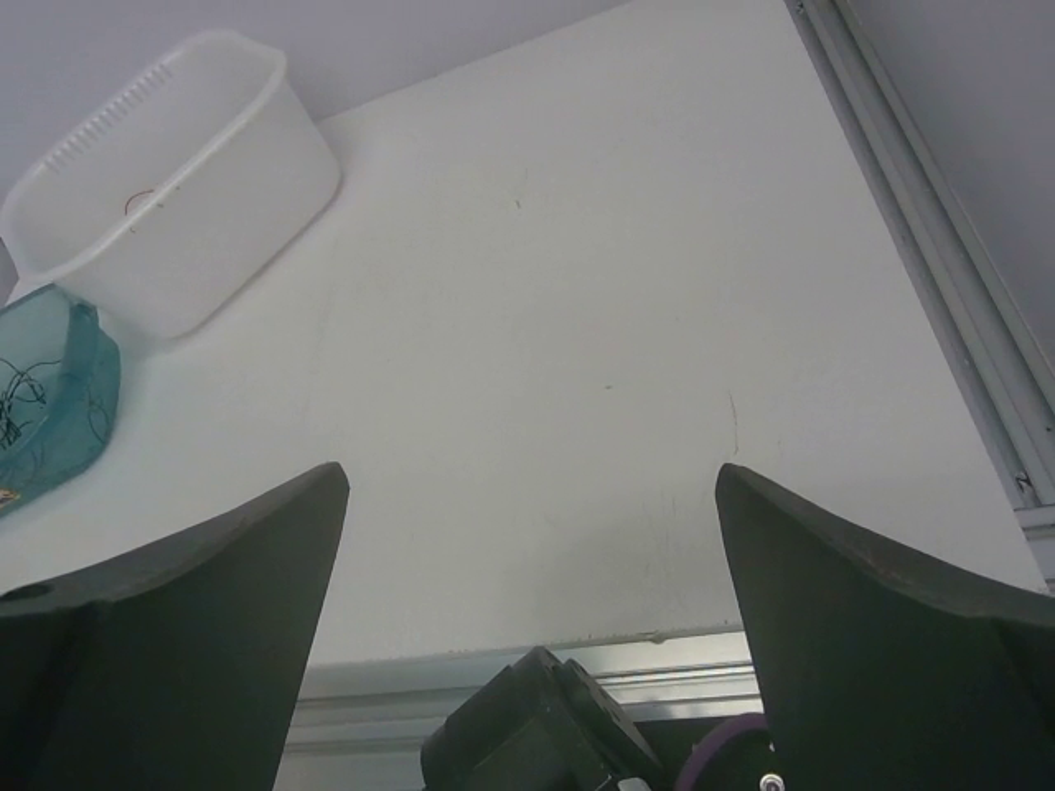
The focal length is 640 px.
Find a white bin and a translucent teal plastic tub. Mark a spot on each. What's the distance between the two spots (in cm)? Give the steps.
White bin: at (155, 210), depth ~ 60.9 cm
Translucent teal plastic tub: at (75, 407), depth ~ 64.1 cm
Difference in the image plane ~ 21.6 cm
Depth difference = 64.1 - 60.9 = 3.2 cm
Distance = sqrt(difference in the image plane**2 + depth difference**2) = sqrt(21.6**2 + 3.2**2) = 21.8 cm
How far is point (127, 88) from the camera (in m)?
0.781
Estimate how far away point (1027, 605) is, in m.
0.067
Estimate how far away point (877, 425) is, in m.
0.408
